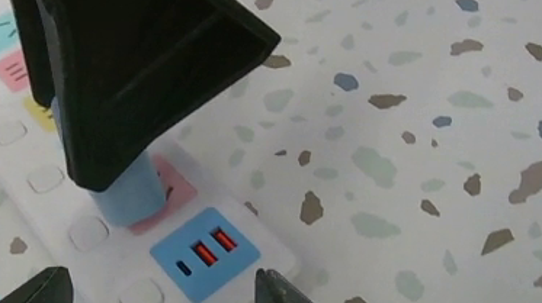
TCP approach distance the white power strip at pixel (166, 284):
4 cm
